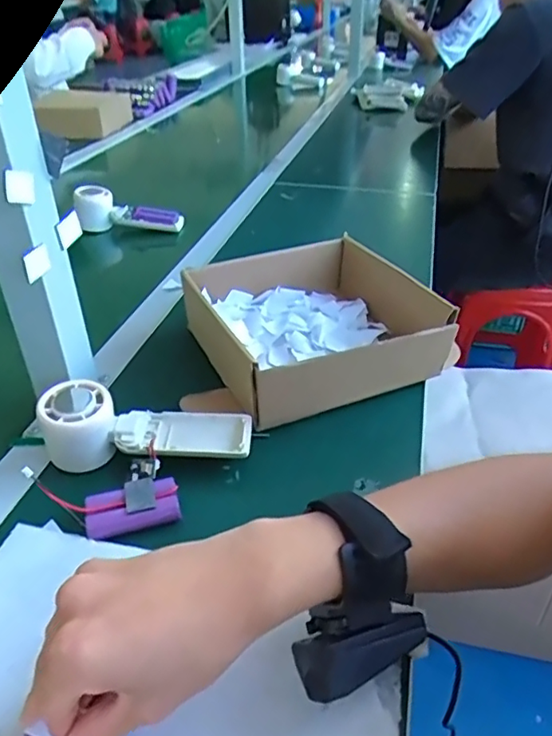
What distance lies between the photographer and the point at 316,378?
0.49 meters

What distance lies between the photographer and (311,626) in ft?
1.01

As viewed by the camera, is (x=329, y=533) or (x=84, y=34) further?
(x=84, y=34)

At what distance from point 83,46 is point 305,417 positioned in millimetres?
1591

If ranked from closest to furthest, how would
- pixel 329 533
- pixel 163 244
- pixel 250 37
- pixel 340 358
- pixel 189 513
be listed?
pixel 329 533 → pixel 189 513 → pixel 340 358 → pixel 163 244 → pixel 250 37

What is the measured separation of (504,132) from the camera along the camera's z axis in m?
1.31

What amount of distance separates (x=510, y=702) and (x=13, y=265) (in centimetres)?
106.0

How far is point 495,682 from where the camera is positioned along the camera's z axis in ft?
3.33

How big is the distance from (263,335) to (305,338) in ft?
0.14

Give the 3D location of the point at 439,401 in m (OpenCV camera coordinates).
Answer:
(0.335, 0.068, 1.172)

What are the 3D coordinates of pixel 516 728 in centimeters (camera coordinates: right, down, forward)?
(41.3, 61.8, 98.4)

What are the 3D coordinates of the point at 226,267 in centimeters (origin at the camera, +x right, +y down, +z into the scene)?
(-5.6, -11.2, 64.2)

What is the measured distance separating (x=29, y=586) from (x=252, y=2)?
248.7 cm

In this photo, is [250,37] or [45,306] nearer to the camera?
[45,306]

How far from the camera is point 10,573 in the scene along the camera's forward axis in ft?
1.22

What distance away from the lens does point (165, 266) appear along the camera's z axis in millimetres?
931

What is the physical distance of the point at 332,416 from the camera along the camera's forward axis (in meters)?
0.52

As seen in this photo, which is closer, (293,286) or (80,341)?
(80,341)

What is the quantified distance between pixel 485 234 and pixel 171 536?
110.3 cm

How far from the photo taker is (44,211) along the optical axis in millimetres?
431

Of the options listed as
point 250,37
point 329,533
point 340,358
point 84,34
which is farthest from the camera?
point 250,37

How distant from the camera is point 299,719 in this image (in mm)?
305

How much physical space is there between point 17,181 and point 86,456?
209 mm
